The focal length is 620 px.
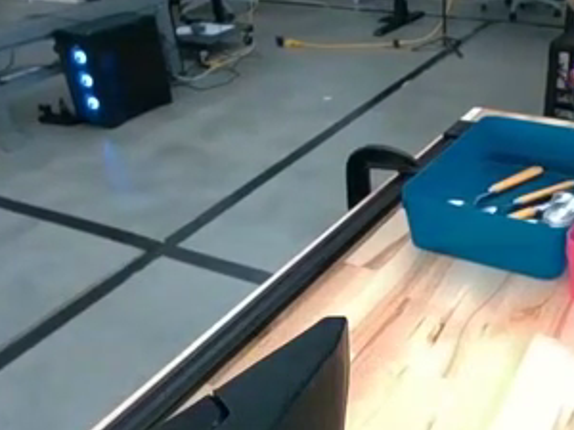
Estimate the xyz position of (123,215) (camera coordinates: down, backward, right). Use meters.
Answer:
(0.003, -2.611, -0.620)

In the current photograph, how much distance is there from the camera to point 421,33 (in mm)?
4475

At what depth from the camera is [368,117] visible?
126.11 inches

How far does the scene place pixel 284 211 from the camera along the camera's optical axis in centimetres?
247.1

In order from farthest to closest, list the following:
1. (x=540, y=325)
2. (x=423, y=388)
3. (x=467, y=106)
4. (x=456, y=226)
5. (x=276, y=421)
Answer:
(x=467, y=106) > (x=456, y=226) > (x=540, y=325) > (x=423, y=388) > (x=276, y=421)

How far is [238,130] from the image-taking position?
3239mm

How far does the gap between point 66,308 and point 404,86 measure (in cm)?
223.8

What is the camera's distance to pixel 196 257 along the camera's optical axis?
226.5cm

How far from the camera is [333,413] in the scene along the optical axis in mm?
93

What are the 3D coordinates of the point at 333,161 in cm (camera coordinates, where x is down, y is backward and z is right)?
(-23.8, -279.7, 21.8)

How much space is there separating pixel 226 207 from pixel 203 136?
0.782 metres

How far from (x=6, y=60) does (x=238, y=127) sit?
127.3 centimetres

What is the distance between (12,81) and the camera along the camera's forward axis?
3.436m

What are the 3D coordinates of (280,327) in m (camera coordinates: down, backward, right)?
(0.103, -0.575, -0.004)

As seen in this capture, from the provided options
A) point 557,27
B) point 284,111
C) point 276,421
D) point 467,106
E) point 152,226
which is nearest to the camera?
point 276,421

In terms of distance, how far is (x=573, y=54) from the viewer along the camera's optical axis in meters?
2.447

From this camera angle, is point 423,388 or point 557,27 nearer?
point 423,388

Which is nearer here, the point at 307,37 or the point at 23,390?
the point at 23,390

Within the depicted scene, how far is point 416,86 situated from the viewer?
139.09 inches

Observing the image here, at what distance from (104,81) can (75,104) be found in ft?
0.795

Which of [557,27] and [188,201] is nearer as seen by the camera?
[188,201]

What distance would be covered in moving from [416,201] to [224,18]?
4.446 meters

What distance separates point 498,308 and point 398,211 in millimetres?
212
